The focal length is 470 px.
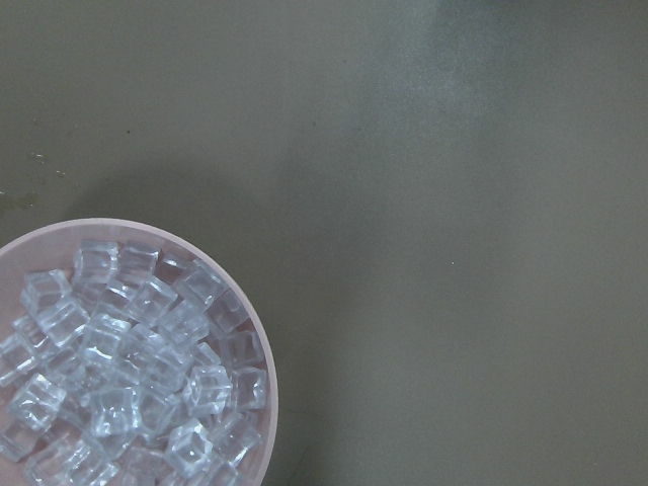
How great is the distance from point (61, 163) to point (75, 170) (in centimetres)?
1.3

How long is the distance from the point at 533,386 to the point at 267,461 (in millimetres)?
202

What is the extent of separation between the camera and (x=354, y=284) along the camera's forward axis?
348 mm

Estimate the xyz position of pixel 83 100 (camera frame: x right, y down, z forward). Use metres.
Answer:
(-0.188, -0.109, 0.363)

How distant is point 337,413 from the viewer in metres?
0.344

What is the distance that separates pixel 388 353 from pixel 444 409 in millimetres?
57

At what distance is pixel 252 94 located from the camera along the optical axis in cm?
35.8

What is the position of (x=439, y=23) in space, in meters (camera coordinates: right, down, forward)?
(0.087, -0.165, 0.355)

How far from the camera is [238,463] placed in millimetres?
281

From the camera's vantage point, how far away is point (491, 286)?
1.127 feet

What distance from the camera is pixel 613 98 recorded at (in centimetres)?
34.7

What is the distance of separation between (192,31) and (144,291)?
20.5 centimetres

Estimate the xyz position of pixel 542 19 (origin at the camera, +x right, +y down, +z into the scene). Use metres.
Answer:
(0.164, -0.167, 0.352)

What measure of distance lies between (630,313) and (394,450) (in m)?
0.198

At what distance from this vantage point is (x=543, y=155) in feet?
1.138

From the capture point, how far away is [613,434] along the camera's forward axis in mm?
335

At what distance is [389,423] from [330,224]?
152mm

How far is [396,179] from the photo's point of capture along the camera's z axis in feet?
1.149
